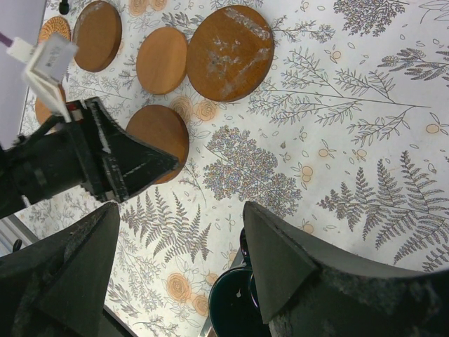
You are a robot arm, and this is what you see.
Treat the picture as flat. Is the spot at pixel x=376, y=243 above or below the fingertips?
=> below
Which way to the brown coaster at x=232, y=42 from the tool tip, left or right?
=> right
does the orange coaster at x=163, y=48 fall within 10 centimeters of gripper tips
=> no
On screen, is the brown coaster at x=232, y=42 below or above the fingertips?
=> above
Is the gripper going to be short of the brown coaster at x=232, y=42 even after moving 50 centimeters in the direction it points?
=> no
